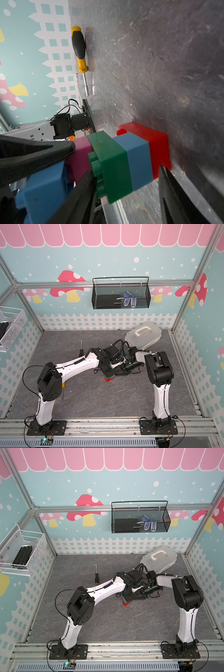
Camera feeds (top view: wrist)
**Can you tell me the distance from the gripper's fingers to the yellow-and-black-handled screwdriver @ (79, 48)?
(1) 912 mm
(2) 1530 mm
(3) 544 mm
(4) 324 mm**
4

